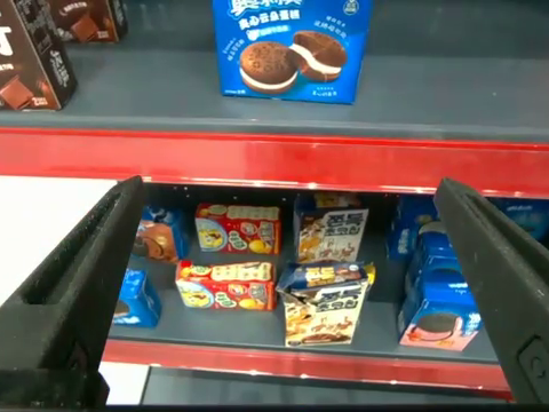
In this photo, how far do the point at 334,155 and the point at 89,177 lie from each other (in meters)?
0.194

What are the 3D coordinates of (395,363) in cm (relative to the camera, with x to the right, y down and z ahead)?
(18.3, 23.9, 56.9)

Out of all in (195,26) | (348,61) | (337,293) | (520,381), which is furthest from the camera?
(337,293)

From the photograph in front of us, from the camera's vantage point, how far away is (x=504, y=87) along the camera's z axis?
31.7cm

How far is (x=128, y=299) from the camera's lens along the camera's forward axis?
540mm

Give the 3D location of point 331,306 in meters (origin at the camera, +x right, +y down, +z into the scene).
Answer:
(0.075, 0.134, 0.502)

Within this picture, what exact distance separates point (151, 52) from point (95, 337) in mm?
345

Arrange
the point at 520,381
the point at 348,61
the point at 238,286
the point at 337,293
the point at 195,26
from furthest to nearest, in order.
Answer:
the point at 238,286 > the point at 337,293 > the point at 195,26 > the point at 348,61 > the point at 520,381

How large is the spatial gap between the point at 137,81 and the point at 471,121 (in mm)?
272

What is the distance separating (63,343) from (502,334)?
10.0 centimetres

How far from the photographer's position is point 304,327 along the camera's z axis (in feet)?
1.740

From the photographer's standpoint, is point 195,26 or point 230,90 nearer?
point 230,90

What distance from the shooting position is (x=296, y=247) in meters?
0.622

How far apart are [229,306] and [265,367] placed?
111 mm

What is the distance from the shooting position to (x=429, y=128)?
0.275 metres

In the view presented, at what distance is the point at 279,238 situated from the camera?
656 mm

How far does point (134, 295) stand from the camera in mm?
539

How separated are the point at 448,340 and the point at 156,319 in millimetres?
445

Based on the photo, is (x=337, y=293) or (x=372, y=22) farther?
(x=337, y=293)

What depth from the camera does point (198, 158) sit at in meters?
0.284

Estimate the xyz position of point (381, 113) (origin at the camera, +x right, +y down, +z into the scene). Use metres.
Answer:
(0.081, -0.070, 0.289)

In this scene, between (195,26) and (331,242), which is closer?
(195,26)

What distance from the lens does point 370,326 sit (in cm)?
59.7
